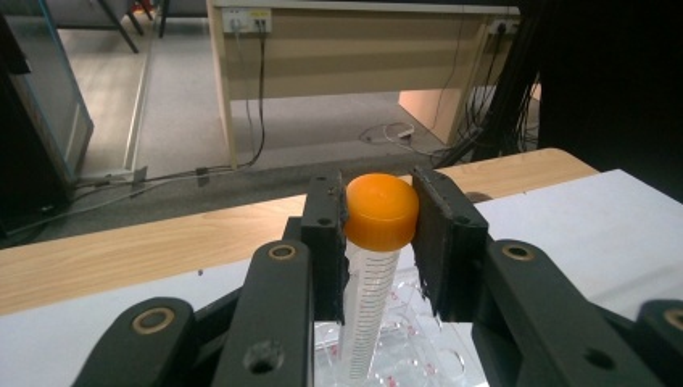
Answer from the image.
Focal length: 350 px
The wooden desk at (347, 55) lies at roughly 1.44 m from the camera.
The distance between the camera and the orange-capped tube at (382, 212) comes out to 0.09 m.
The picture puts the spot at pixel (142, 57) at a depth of 2.67 m.
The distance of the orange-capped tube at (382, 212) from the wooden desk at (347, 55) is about 1.46 m.
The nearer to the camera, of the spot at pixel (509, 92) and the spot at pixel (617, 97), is the spot at pixel (617, 97).
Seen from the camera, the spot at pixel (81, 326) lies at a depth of 0.26 m.
